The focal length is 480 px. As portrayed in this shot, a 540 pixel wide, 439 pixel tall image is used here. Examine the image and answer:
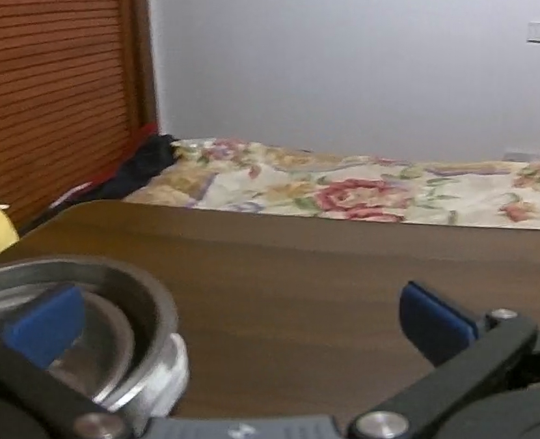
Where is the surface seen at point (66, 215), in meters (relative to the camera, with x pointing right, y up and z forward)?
(-0.251, 0.001, 0.562)

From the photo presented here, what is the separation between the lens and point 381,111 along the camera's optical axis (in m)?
2.12

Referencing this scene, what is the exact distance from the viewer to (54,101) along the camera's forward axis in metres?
1.09

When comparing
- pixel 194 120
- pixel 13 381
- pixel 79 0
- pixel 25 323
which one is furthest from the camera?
pixel 194 120

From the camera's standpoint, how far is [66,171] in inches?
46.44

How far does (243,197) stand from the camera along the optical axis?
1282 millimetres

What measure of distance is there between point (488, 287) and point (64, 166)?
42.50 inches

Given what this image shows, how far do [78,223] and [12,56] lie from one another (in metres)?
0.64

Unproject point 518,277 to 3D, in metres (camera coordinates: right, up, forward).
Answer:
(0.218, -0.055, 0.385)

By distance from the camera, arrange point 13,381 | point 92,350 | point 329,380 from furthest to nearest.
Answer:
point 329,380 > point 92,350 > point 13,381

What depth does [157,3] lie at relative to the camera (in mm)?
2247

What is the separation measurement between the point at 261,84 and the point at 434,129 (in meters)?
0.84

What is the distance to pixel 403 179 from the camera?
4.475 feet

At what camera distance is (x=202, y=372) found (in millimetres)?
307

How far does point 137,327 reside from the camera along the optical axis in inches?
10.28

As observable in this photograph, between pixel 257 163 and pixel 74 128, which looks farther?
pixel 257 163

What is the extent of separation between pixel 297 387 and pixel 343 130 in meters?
2.01

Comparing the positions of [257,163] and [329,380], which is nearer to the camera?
[329,380]

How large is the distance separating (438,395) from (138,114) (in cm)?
148.6

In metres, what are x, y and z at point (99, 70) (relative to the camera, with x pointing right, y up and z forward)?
(-0.477, 0.411, 1.247)

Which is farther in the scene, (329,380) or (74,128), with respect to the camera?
(74,128)

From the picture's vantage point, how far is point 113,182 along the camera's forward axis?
1245 millimetres

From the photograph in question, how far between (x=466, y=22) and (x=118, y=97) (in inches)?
58.18
